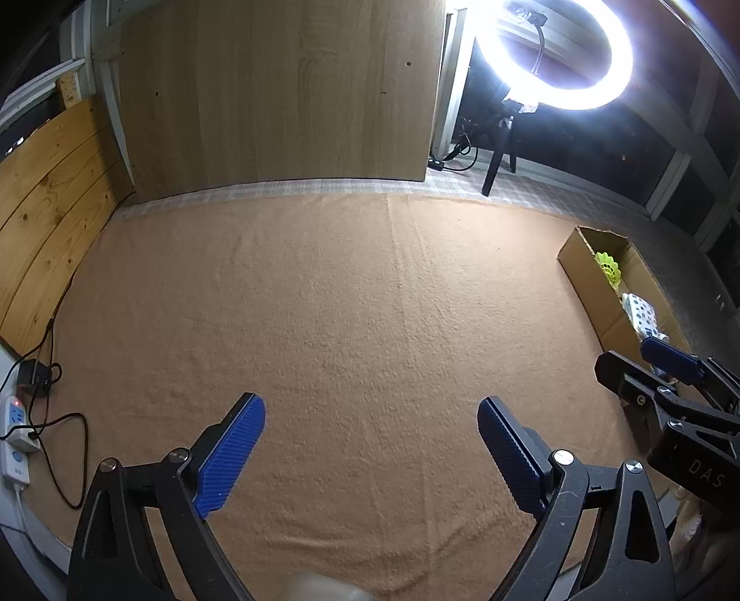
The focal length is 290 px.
[INFO] 3D dist the point at (212, 486) to the point at (217, 403) (mm): 187
[INFO] 3D dist the point at (484, 248) to the point at (401, 525) (mm): 342
[INFO] 3D dist the point at (194, 333) to the point at (297, 233) (mm): 180
[INFO] sensor-to-point at (212, 486) distance (mm): 61
